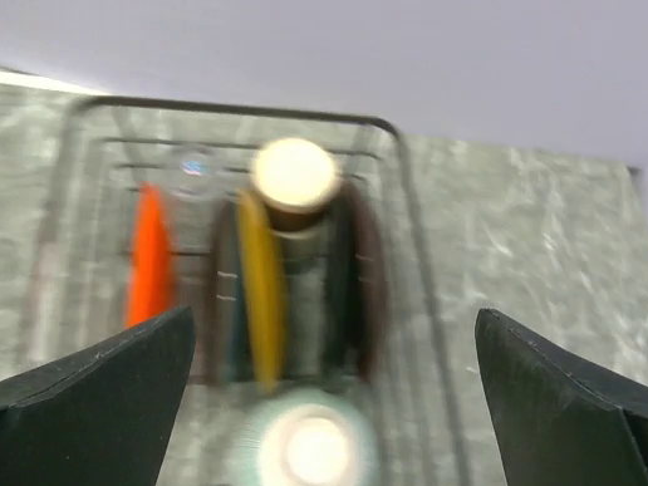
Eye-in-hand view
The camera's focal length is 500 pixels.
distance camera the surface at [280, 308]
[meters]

Approximately 0.328 m.

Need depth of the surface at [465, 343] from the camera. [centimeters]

It's roughly 46.1 cm from the lens.

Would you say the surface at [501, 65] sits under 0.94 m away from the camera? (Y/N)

Y

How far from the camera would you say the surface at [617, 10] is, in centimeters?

It's 43.0 cm away.

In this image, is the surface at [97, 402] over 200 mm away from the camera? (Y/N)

N

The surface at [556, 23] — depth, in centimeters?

Depth: 44.3 cm.

